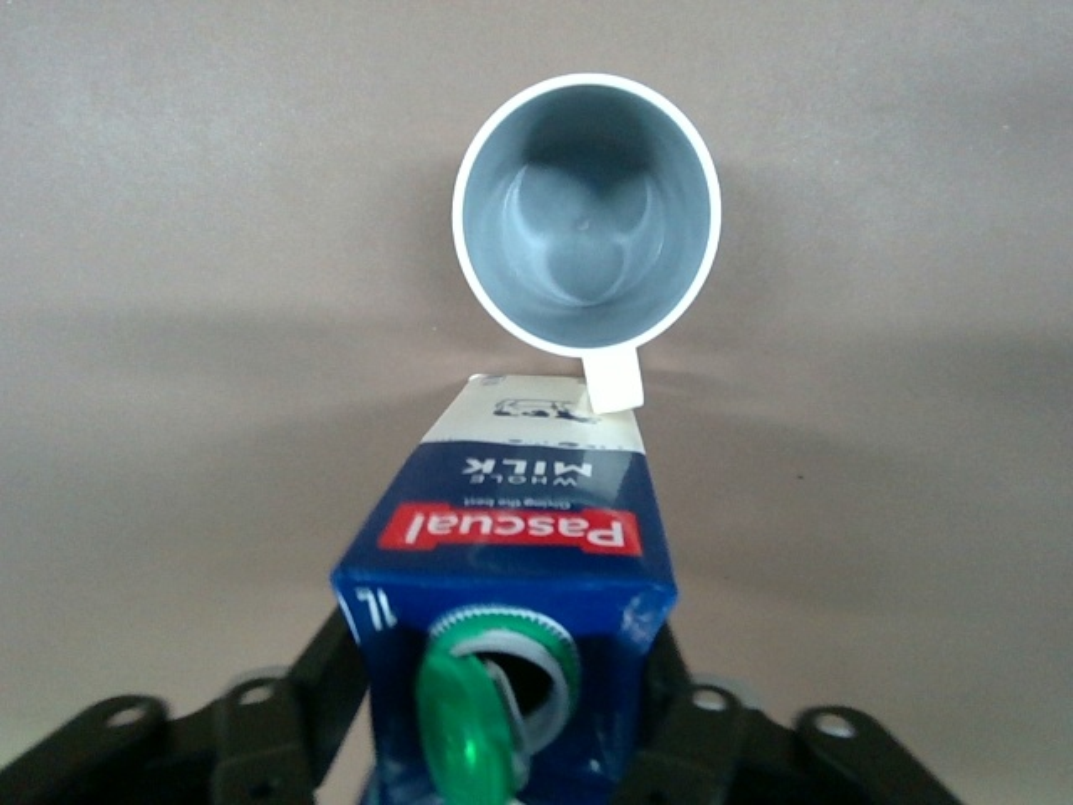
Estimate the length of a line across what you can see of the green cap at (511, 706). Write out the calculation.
True size: about 3.1 cm
Endpoints: (418, 706), (575, 706)
Size in the image = 575 - 418 = 157 px
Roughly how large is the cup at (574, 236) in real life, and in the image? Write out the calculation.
True size: about 8.1 cm
Endpoints: (523, 339), (650, 89)
Size in the image = sqrt((650 - 523)^2 + (339 - 89)^2) = 280 px
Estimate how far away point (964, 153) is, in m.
0.267
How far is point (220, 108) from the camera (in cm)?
28.0
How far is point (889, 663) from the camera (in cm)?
33.3
